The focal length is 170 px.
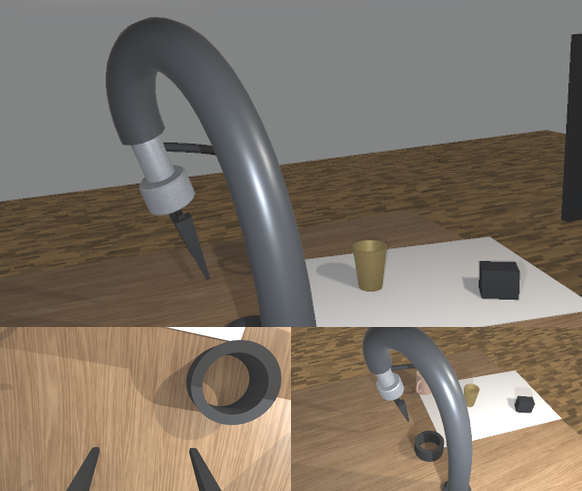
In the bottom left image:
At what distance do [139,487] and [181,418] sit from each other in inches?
5.88

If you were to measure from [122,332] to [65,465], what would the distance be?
0.847ft

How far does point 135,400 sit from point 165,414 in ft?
0.178

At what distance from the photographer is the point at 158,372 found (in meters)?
0.265

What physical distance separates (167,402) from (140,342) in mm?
101

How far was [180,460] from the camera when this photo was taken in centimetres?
29.6

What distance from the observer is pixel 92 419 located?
296 millimetres

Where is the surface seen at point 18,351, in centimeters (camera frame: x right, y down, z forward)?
(-20.8, -9.4, 28.0)

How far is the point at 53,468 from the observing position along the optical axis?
0.328 metres

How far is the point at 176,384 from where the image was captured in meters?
0.266

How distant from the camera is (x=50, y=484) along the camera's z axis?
0.338m

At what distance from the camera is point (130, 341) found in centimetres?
25.8

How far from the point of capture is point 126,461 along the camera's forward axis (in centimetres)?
30.8

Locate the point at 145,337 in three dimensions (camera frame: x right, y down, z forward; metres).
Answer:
(0.001, -0.106, 0.254)

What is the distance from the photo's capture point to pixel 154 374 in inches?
10.47

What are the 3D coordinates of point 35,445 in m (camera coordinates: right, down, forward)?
(-0.203, 0.068, 0.320)
